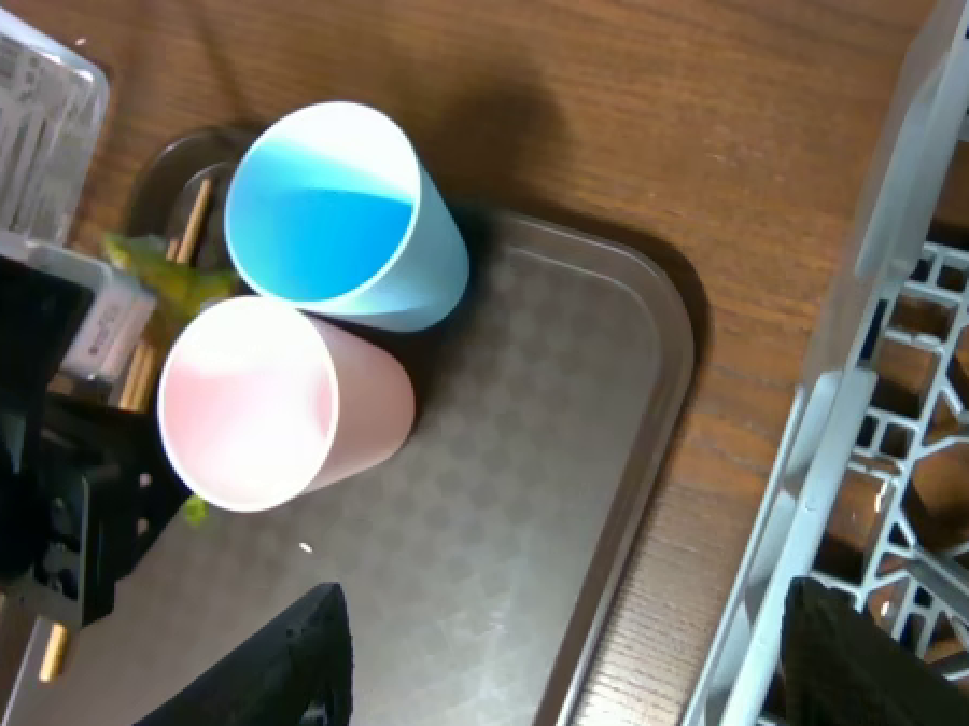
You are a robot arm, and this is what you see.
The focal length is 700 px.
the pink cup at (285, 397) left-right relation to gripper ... Left
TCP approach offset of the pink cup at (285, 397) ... 187mm
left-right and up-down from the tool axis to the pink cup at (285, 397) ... Left by 120mm and down by 53mm
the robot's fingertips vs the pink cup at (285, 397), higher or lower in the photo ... Lower
